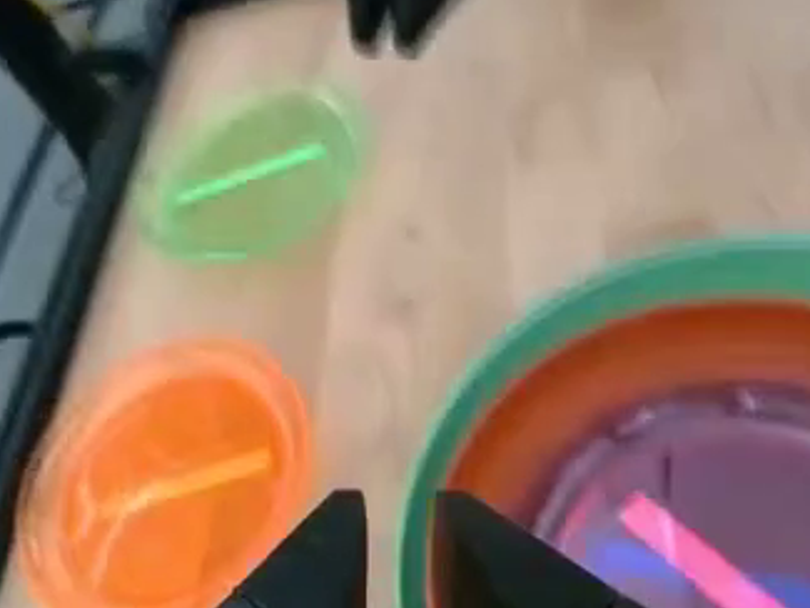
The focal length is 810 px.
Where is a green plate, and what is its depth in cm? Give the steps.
Pixel: (245, 193)
Edges: (147, 234), (357, 129)
Apparent size = sqrt((357 - 147)**2 + (234 - 129)**2) = 235 px
Physical size ~ 15.0 cm
Distance = focal length * physical size / apparent size = 810 * 15.0 / 235 = 51.7 cm
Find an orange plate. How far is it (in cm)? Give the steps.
Pixel: (168, 474)
Edges: (42, 603), (283, 372)
Apparent size = sqrt((283 - 42)**2 + (603 - 372)**2) = 334 px
Physical size ~ 16.0 cm
Distance = focal length * physical size / apparent size = 810 * 16.0 / 334 = 38.8 cm
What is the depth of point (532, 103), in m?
0.47
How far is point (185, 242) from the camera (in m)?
0.50
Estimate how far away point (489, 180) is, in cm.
44.7
